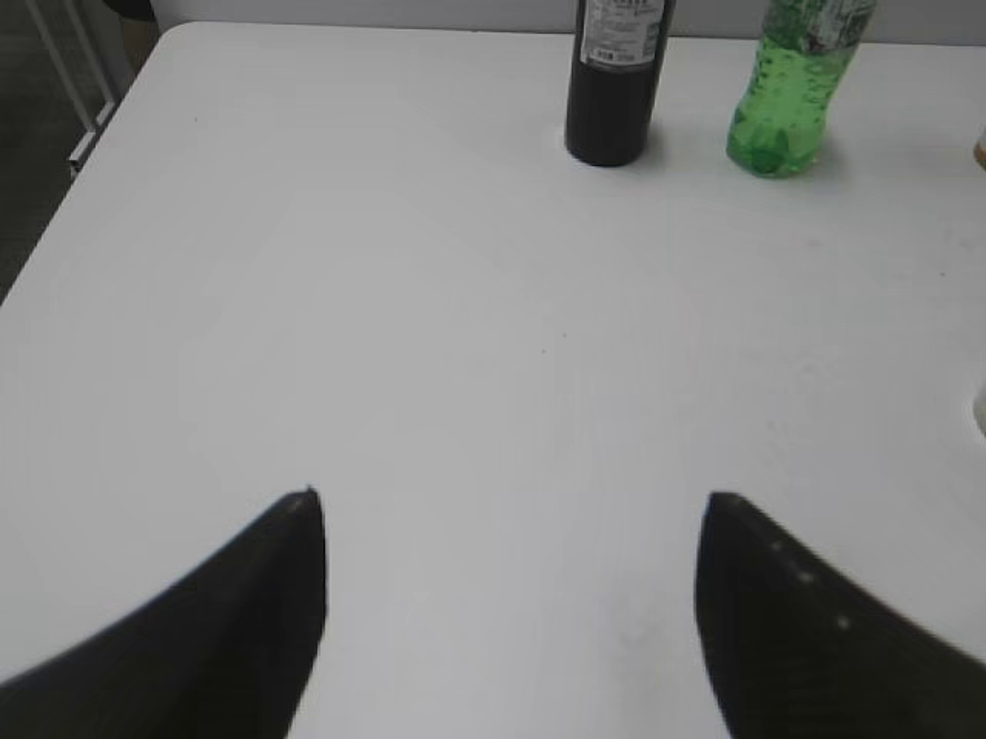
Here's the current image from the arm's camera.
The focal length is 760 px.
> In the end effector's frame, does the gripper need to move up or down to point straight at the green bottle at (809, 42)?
The gripper should go up.
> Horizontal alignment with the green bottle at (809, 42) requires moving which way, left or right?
right
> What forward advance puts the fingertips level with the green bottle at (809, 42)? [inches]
Something like 15.4 inches.
